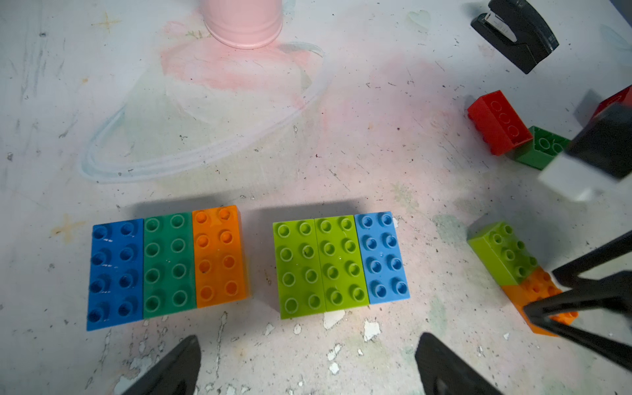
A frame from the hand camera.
**Question:** Would pushing the green brick at (x=168, y=268) toward the black stapler send it rightward in this image?
**Answer:** Yes

**Question:** Taking horizontal pixel position as a number rising toward the right, does the green brick at (x=168, y=268) score higher than the black stapler?
**Answer:** No

**Question:** If the lens is focused on the black stapler, should I tell the photographer to turn the focus farther or nearer to sharpen the orange brick at (x=222, y=285)?
**Answer:** Nearer

**Question:** If the gripper always grabs whichever remaining object is closest to the camera, would it grab the orange brick at (x=222, y=285) later than the black stapler?
**Answer:** No

